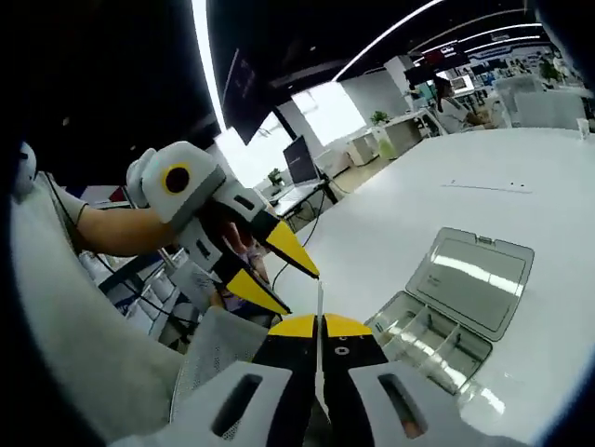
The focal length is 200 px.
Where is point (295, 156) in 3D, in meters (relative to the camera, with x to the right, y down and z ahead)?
(-0.093, -0.370, 1.002)

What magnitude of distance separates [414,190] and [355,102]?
508.2 centimetres

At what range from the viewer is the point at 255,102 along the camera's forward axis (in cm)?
73.8

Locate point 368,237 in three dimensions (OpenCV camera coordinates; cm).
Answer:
(15.0, 2.9, 51.2)

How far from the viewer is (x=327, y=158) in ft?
8.27

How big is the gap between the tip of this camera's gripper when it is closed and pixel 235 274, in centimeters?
7.2

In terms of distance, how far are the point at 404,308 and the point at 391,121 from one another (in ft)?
13.34

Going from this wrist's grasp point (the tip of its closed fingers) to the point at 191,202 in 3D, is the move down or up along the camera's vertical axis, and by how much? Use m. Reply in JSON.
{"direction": "up", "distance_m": 0.076}

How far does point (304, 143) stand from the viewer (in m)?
0.86

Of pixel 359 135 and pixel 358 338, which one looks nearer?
pixel 358 338

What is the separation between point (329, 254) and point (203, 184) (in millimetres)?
439

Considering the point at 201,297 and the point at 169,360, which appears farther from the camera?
the point at 201,297

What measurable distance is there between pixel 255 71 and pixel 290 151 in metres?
0.50

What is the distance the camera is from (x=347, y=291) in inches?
15.12

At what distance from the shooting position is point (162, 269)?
1.62m

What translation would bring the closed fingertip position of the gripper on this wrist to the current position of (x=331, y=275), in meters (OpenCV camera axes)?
(0.034, 0.062, 0.331)

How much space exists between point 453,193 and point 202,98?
3493 mm

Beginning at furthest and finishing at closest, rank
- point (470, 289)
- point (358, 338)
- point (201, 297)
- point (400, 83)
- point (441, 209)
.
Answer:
point (400, 83) > point (201, 297) > point (441, 209) > point (470, 289) > point (358, 338)

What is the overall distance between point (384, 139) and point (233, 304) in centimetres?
381.7

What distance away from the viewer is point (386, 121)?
3628 millimetres

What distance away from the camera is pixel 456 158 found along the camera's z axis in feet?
1.91

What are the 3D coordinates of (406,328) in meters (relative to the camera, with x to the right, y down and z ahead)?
(0.112, 0.121, 0.191)

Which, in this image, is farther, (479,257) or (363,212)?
(363,212)

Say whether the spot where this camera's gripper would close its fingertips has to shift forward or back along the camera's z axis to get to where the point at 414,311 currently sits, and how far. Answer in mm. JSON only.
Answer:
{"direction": "forward", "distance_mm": 114}

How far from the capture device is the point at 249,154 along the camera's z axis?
3881 millimetres

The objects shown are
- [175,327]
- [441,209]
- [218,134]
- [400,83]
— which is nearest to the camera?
[441,209]

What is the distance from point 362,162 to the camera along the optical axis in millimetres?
4541
